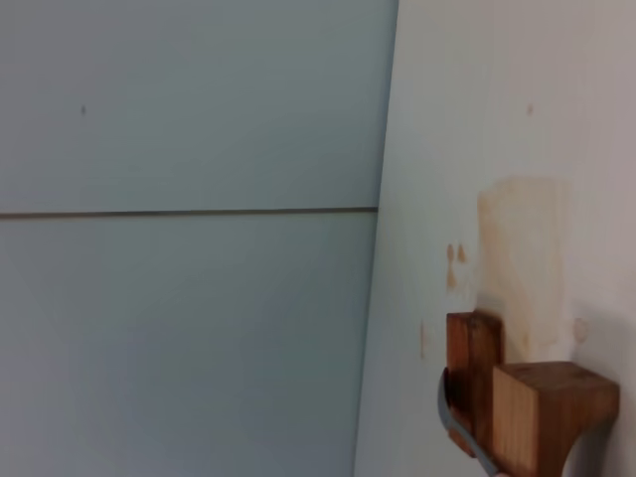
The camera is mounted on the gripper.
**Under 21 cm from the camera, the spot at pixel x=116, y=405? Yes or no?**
no

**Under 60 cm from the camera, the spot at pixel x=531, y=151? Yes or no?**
yes

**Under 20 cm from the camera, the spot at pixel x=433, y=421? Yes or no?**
no

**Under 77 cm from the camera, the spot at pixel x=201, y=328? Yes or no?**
yes

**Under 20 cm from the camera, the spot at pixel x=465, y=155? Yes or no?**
no

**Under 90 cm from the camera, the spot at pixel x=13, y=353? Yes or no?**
yes

